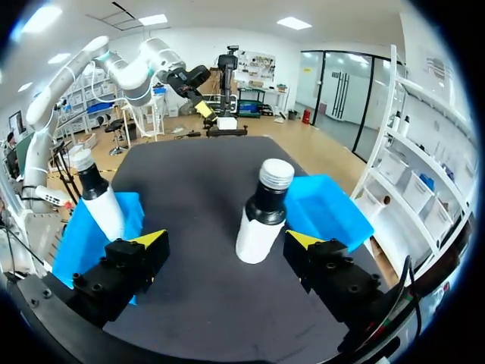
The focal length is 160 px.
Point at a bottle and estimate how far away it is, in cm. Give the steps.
Location: (263, 219)
Endpoints: (246, 203), (285, 220)
Apparent size = √((285 − 246)² + (220 − 203)²) = 43 px
Physical size ≈ 5.9 cm
Distance = focal length × physical size / apparent size = 160 × 5.9 / 43 = 22.0 cm
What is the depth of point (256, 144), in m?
0.704
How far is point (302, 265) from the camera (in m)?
0.075
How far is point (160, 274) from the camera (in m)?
0.230
